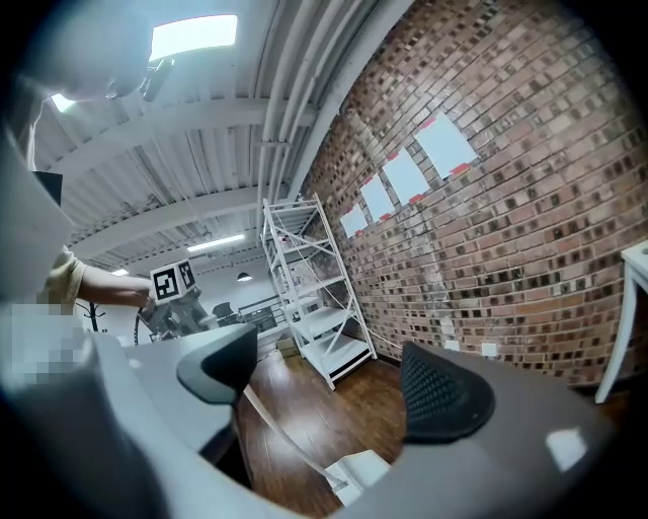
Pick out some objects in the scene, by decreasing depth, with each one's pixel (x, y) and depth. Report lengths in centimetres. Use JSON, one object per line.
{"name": "white metal shelf", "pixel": [319, 321], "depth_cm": 165.8}
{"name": "white metal shelf", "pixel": [345, 349], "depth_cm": 161.1}
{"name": "white paper sheet", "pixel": [354, 221], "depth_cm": 131.0}
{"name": "white paper sheet", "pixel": [380, 206], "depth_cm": 103.2}
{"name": "white paper sheet", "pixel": [408, 181], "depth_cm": 79.4}

